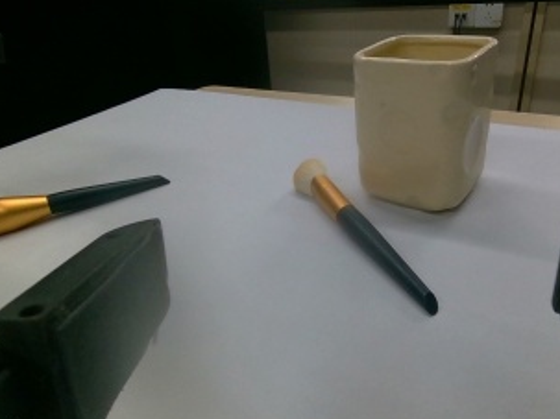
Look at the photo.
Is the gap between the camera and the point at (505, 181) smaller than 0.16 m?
nope
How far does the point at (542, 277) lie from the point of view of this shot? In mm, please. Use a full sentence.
The camera sees the point at (542, 277) at a depth of 214 mm.
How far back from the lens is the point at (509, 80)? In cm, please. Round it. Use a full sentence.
The range from the camera to the point at (509, 80) is 130 cm.
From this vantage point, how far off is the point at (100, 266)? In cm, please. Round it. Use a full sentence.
The point at (100, 266) is at a depth of 7 cm.
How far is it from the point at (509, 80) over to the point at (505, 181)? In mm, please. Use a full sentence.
The distance from the point at (509, 80) to the point at (505, 181) is 1243 mm.
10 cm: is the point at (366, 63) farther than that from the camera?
yep
